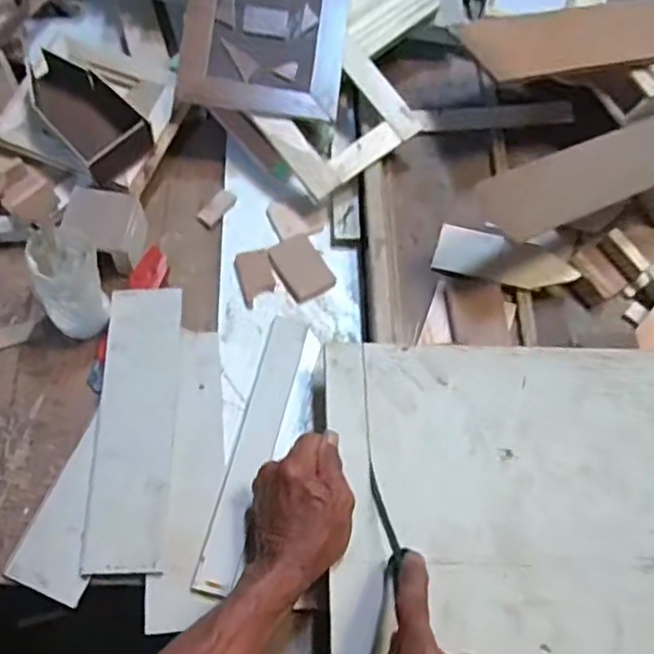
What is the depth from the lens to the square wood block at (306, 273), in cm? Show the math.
Edges: (282, 240), (318, 296)
Physical size parallel to the image plane: about 6.6 cm
Size in the image = sqrt((318 - 282)^2 + (296 - 240)^2) = 67 px
Focal length: about 630 px
Distance from the camera = focal length * physical size / size in the image = 630 * 6.6 / 67 = 62.1 cm
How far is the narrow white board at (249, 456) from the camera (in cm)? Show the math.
Edges: (296, 319), (210, 594)
Physical size parallel to the image plane: about 25.4 cm
Size in the image = sqrt((296 - 210)^2 + (594 - 319)^2) = 288 px
Distance from the camera = focal length * physical size / size in the image = 630 * 25.4 / 288 = 55.6 cm
